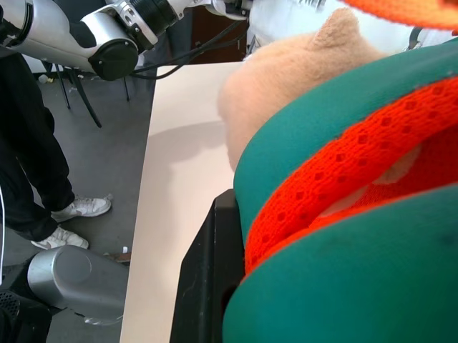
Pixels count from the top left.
Determine the physical width of the small ear. No need to be exact.

~1 centimeter

